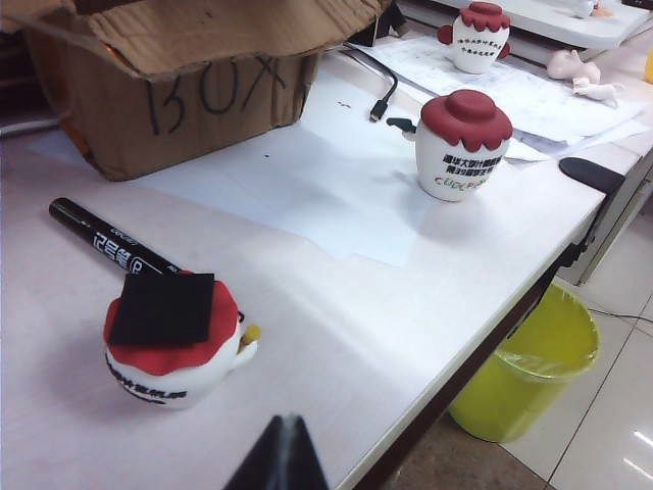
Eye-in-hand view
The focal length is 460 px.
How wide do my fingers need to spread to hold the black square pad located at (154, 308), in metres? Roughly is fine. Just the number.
0.03
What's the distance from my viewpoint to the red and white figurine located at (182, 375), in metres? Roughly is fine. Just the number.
0.17
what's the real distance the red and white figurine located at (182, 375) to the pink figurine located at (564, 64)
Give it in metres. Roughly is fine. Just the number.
0.58
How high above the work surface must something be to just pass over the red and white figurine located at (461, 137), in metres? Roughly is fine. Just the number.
0.08
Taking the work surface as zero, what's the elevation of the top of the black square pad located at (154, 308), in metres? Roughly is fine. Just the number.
0.06
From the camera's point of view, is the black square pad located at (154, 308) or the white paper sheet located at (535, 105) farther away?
white paper sheet
